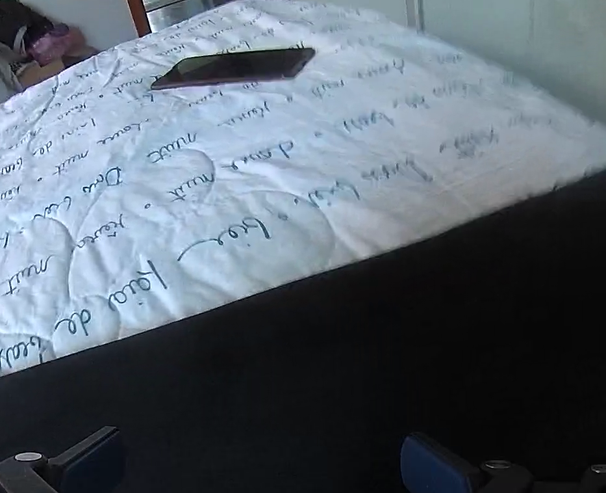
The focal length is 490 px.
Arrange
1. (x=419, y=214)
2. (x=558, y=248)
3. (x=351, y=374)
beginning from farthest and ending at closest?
(x=419, y=214)
(x=558, y=248)
(x=351, y=374)

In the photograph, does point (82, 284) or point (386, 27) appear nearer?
point (82, 284)

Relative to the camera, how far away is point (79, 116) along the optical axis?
45.4 centimetres

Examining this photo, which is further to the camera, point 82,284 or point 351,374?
point 82,284

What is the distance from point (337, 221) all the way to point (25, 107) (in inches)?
19.42

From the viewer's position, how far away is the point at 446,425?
16.6cm

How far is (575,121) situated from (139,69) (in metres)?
0.46

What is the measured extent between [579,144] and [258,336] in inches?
9.81

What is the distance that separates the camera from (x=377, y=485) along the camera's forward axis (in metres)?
0.15

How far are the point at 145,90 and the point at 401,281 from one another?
0.37 meters

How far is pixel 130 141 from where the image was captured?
0.38m

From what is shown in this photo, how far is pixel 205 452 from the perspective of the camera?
0.17 metres

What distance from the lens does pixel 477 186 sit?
0.864 ft

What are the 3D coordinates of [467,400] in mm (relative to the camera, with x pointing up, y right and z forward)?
(-57, 64, 172)

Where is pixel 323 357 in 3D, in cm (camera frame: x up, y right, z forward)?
(-4.5, 0.8, 19.4)

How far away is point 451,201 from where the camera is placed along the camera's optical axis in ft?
0.84

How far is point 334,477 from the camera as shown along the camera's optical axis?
158mm

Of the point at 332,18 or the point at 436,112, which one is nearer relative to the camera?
the point at 436,112

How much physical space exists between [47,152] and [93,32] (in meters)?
2.18

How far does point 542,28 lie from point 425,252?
58.9 cm

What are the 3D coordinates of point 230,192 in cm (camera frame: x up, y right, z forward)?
(3.4, -4.4, 29.6)

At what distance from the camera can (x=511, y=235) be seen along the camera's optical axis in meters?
0.22

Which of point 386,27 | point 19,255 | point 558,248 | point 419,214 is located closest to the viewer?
point 558,248
